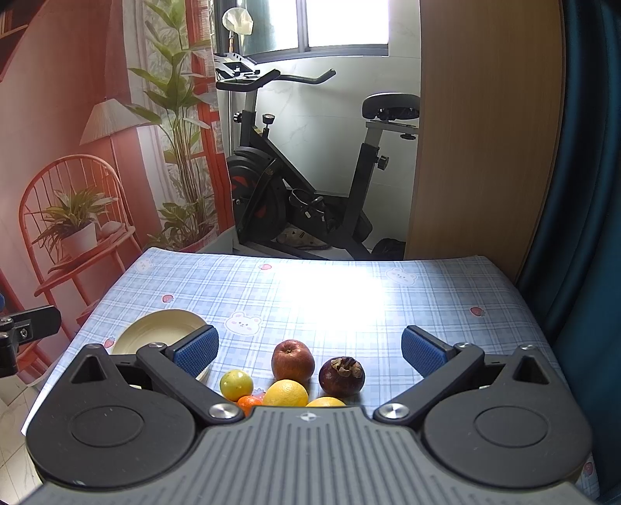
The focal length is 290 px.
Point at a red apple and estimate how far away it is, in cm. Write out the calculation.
Location: (292, 358)
Edges: (271, 358), (314, 362)
Size in pixels = √((314 − 271)² + (362 − 358)²) = 43 px
Physical size ≈ 5.7 cm
Depth = focal length × physical size ÷ size in pixels = 290 × 5.7 ÷ 43 = 38.4 cm
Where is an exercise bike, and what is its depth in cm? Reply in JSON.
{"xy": [272, 195], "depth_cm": 130.5}
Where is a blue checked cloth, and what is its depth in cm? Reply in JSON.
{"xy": [354, 309], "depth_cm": 50.7}
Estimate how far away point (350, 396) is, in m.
0.364
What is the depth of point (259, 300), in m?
0.542
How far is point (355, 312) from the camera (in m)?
0.500
